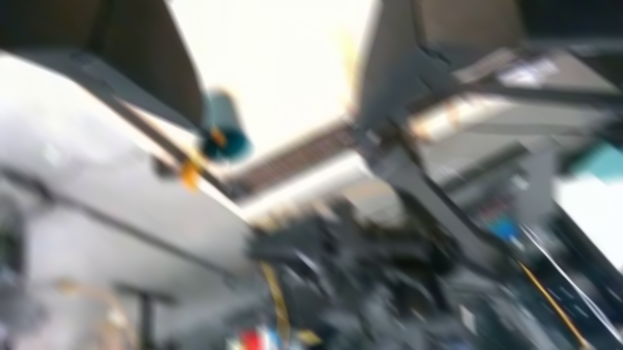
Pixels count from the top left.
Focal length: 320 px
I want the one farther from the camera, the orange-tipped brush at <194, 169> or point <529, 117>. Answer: point <529, 117>
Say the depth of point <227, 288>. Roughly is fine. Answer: 3.5 m
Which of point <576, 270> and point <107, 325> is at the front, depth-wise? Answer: point <576, 270>
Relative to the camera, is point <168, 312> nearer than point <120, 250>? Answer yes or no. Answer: no
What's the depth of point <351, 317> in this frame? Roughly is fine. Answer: 0.3 m
